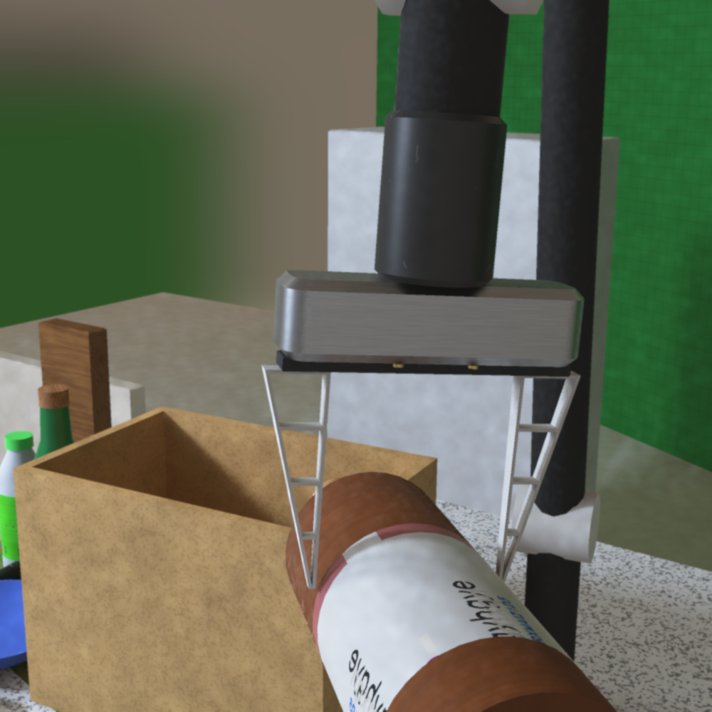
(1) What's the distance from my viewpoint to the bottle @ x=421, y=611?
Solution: 41.7 cm
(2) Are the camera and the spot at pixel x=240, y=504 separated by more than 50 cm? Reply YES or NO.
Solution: YES
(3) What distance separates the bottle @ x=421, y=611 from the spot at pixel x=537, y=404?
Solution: 46.6 cm
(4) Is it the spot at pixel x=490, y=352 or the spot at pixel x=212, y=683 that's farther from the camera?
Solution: The spot at pixel x=212, y=683
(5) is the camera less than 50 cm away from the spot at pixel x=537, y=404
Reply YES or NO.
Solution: NO
